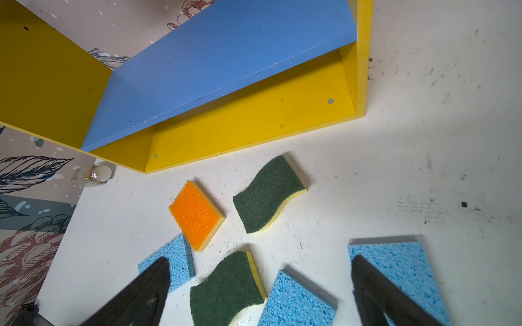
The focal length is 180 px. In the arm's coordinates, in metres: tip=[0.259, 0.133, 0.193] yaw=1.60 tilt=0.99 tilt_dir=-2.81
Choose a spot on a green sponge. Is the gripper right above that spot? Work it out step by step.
Green sponge: at (276, 185)
Where the gripper would land: (317, 259)
Offset right in the image ≈ -0.044 m
Offset up in the image ≈ 0.096 m
Image right, in the arm's axes = (cos(yaw), sin(yaw)) = (cos(1.60), sin(1.60)) = (-0.029, 1.000)
Image up, in the arm's axes = (-sin(yaw), cos(yaw)) = (-1.000, -0.029)
Move = offset right · image right + offset up · image up = -0.044 · (-0.029, 1.000) + 0.096 · (-1.000, -0.029) = (-0.095, -0.047) m
Goal = tip + move = (0.259, 0.133) + (-0.095, -0.047) = (0.164, 0.086) m
Distance to move = √((-0.095)² + (-0.047)²) = 0.106 m
Lined up (within 0.02 m)? 0.106 ≥ 0.02, so no
